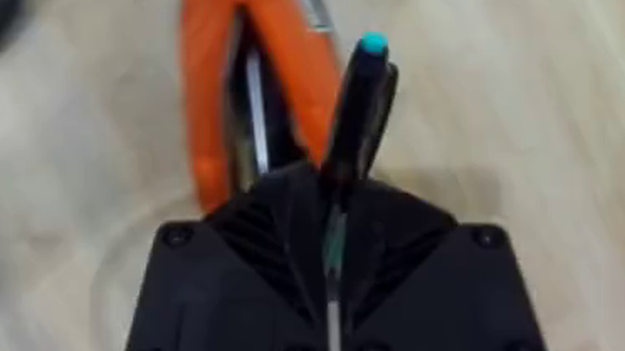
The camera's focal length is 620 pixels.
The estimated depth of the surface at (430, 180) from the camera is 40.1 centimeters.
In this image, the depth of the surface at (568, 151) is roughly 40.6 centimeters.
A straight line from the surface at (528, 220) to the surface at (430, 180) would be 7.1 centimeters long.
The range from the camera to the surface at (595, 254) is 41.1 centimeters.
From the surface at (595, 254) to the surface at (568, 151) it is 7.1 centimeters.
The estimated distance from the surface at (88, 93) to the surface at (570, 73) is 31.3 centimeters.
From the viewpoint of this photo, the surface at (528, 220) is 40.6 centimeters away.
